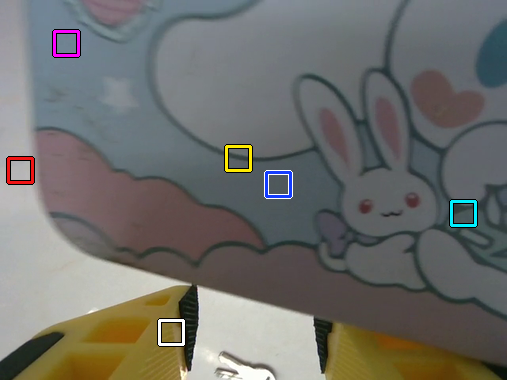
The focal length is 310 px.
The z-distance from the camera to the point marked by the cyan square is 1.8 in.
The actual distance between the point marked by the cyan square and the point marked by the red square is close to 7.3 in.
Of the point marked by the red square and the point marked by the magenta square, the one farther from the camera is the point marked by the red square.
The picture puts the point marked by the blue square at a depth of 2.0 in.
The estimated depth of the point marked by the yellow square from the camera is 2.0 in.
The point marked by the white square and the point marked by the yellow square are 1.7 in apart.
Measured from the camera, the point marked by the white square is 2.7 in away.
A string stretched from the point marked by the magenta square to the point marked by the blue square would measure 1.7 in.
